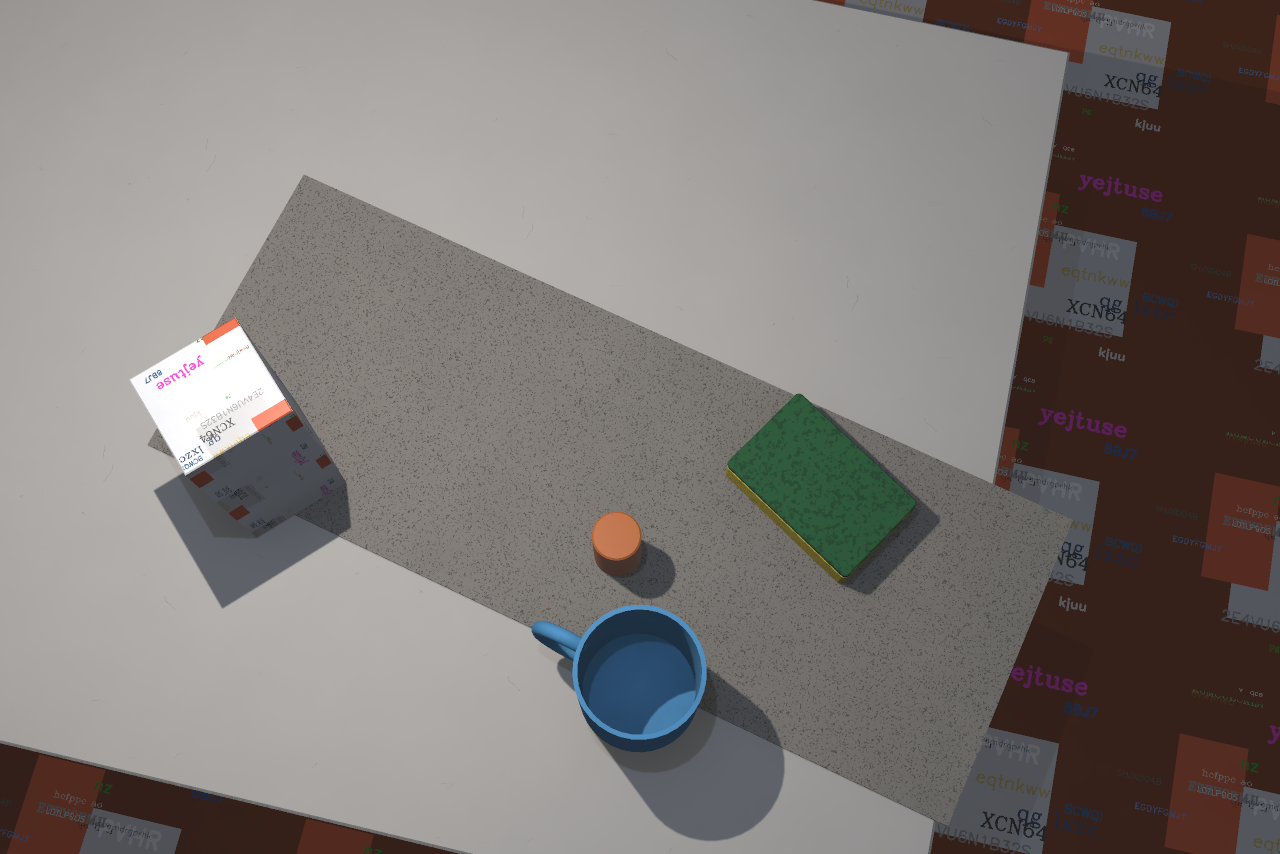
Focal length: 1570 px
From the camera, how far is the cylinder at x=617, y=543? 1039 millimeters
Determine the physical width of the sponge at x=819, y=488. 78 millimeters
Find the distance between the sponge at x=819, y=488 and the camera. 1080 millimeters
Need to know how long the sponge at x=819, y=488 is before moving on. 114 millimeters
